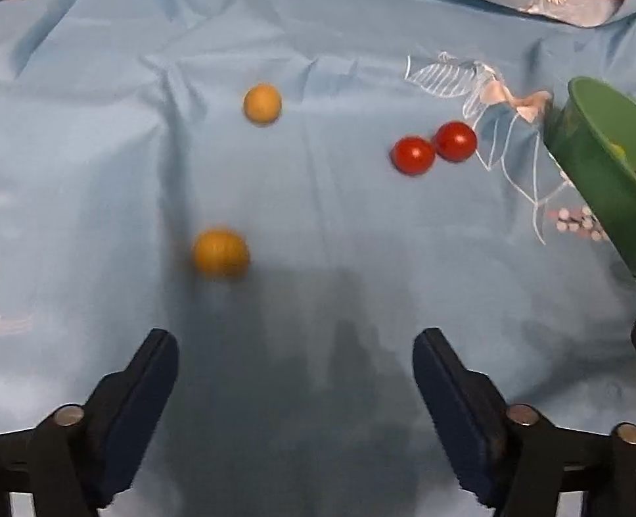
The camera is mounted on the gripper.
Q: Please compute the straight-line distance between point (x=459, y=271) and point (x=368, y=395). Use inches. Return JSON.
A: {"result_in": 3.8}
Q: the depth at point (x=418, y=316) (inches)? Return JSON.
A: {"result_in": 8.1}
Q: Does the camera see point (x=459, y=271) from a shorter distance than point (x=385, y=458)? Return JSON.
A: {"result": false}
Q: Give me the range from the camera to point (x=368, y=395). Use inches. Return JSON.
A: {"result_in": 6.9}
